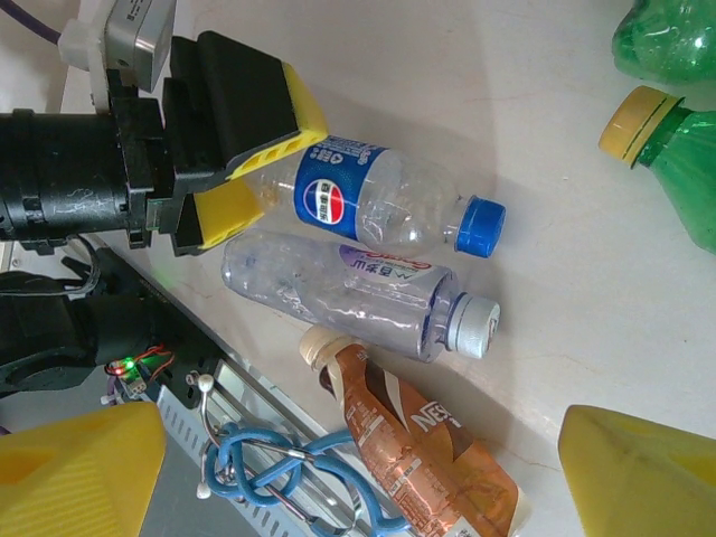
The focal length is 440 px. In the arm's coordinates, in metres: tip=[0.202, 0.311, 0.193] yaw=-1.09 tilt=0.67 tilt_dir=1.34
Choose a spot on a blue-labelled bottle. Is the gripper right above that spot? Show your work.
Blue-labelled bottle: pixel (375, 201)
Going straight down, the gripper lands at: (523, 315)
Offset right in the image ≈ -0.068 m
Offset up in the image ≈ 0.062 m
Image right, in the arm's axes = (cos(yaw), sin(yaw)) = (cos(-1.09), sin(-1.09)) = (0.462, -0.887)
Image up, in the arm's axes = (-sin(yaw), cos(yaw)) = (0.887, 0.462)
Move = offset right × image right + offset up × image up = -0.068 × (0.462, -0.887) + 0.062 × (0.887, 0.462) = (0.024, 0.089) m
Goal = tip + move = (0.202, 0.311) + (0.024, 0.089) = (0.226, 0.400) m
Length of the move = √(0.024² + 0.089²) = 0.092 m
Lined up (within 0.02 m)? 0.092 ≥ 0.02, so no
